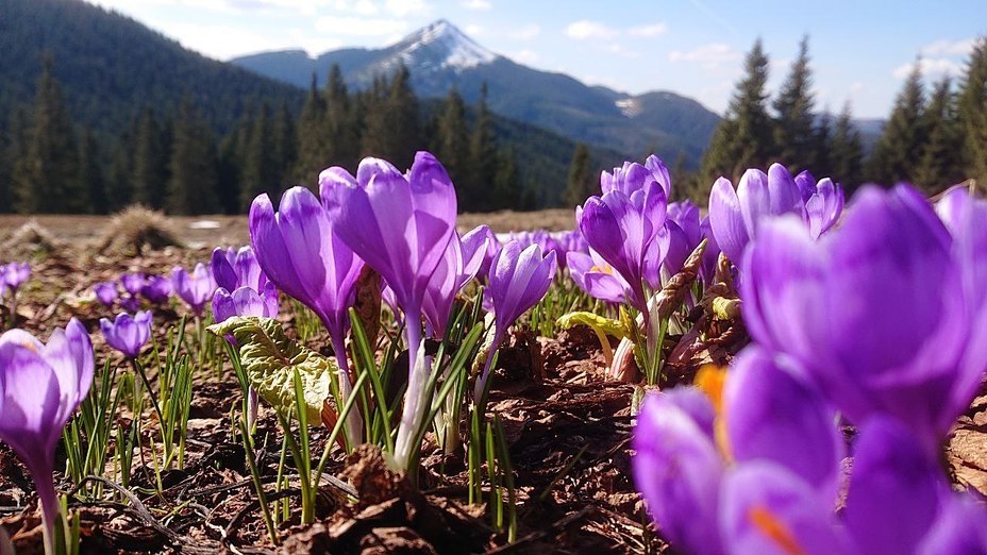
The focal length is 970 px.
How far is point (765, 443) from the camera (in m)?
1.025
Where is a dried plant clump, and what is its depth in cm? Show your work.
Pixel: (138, 232)
Endpoints: (103, 236), (173, 228)
Size in the image = √((173 − 103)² + (236 − 228)²) = 70 px
True size ≈ 35.0 cm
Distance = focal length × true size ÷ size in the image = 970 × 35.0 ÷ 70 = 485.0 cm
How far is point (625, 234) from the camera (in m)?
1.470
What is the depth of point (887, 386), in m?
1.042
